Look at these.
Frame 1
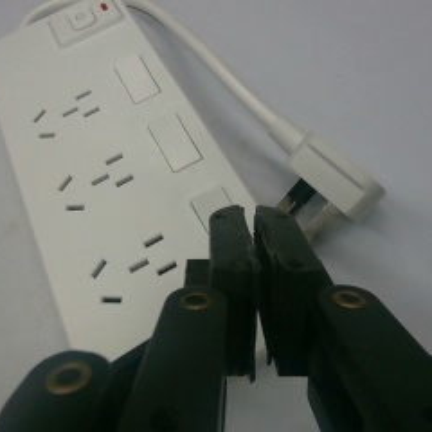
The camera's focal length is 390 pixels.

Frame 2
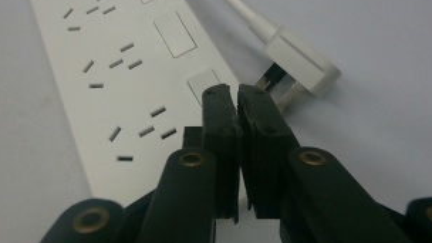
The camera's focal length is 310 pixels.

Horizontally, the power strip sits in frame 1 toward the left.
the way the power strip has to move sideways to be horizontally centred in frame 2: right.
